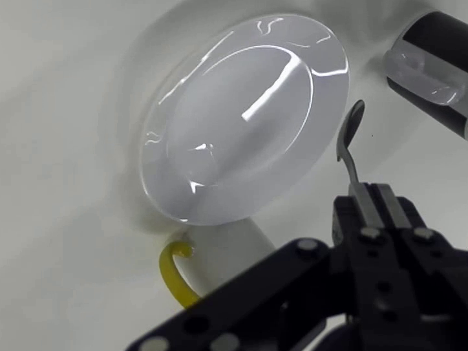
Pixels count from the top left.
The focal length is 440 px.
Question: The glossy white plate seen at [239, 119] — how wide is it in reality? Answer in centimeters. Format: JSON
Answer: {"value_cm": 18.7}

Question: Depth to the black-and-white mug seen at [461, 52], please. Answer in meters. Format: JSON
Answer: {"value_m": 0.374}

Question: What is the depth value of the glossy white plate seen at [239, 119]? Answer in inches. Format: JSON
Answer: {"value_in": 13.6}

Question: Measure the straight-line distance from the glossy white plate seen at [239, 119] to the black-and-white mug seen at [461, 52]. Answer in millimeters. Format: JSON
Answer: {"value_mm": 196}

